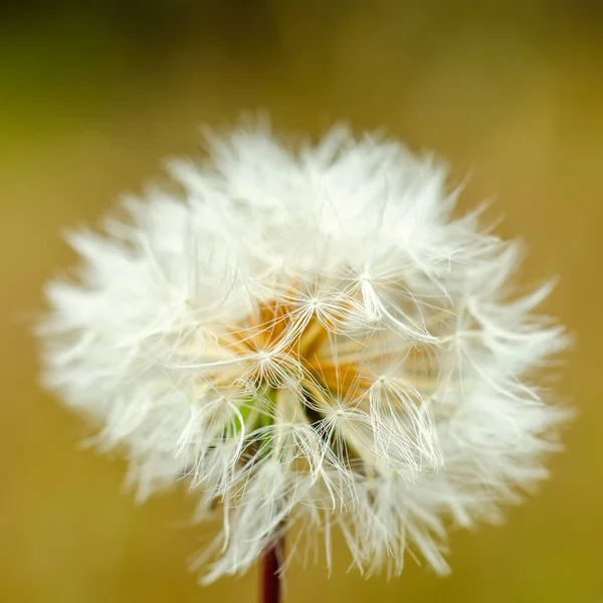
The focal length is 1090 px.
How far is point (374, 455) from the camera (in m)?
0.075
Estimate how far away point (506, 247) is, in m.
0.083
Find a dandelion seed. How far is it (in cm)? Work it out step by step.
Location: (310, 349)
Opposite edges: (48, 284), (555, 429)
Size in pixels = √((555 − 48)² + (429 − 284)²) = 527 px
Real size ≈ 3.8 cm
Depth = focal length × real size / size in pixels = 1090 × 3.8 / 527 = 7.9 cm
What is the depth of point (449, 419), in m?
0.079
